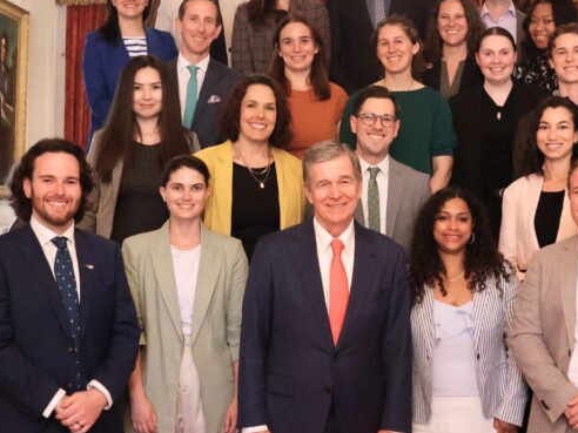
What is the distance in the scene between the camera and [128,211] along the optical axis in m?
4.36

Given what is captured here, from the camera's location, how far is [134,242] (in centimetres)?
389

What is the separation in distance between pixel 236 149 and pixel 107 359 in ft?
3.74

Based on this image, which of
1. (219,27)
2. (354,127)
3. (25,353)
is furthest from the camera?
(219,27)

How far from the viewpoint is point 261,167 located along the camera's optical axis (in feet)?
13.9

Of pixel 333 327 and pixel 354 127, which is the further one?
pixel 354 127

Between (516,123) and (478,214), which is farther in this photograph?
(516,123)

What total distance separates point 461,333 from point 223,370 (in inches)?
35.6

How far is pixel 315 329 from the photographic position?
11.4 ft

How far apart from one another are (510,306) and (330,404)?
805mm

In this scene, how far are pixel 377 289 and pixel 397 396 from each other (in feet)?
1.26

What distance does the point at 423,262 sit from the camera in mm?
3774

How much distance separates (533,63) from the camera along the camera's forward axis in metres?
5.32

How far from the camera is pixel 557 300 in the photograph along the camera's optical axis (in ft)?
11.2

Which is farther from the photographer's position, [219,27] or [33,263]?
[219,27]

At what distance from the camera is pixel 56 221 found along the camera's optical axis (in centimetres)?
346

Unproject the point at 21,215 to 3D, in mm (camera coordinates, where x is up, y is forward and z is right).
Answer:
(3, 3582, -933)

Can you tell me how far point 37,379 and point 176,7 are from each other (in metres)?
3.06

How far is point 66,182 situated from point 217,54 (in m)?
2.47

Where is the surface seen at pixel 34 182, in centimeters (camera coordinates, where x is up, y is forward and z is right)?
(11, 347, -86)

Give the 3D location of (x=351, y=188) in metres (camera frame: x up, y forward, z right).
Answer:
(0.10, 3.52, 0.22)

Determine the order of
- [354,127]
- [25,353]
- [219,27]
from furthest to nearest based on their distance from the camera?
[219,27], [354,127], [25,353]

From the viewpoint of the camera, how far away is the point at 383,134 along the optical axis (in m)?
4.13
